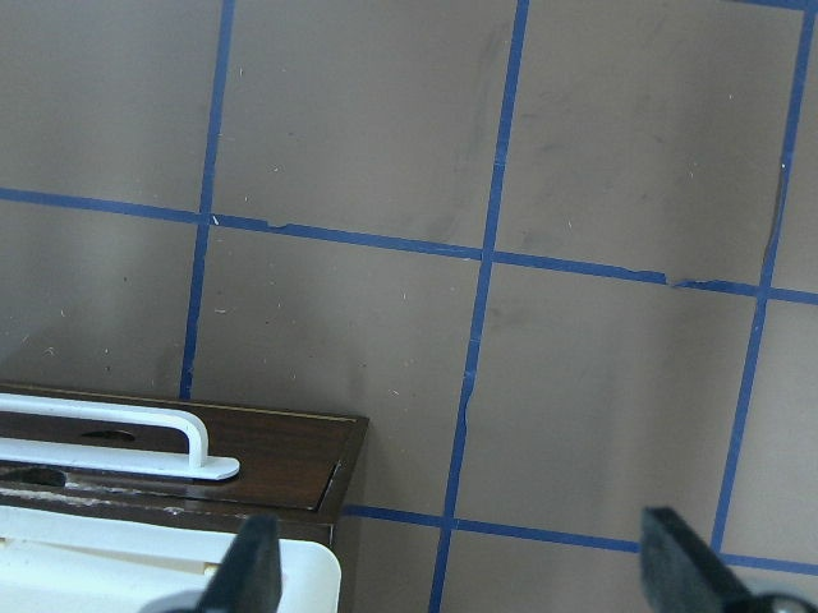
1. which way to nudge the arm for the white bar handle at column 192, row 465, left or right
It's left for the white bar handle at column 192, row 465.
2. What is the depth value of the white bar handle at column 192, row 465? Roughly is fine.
I'd estimate 35 cm.
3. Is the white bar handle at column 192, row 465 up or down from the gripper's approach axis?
It's down.
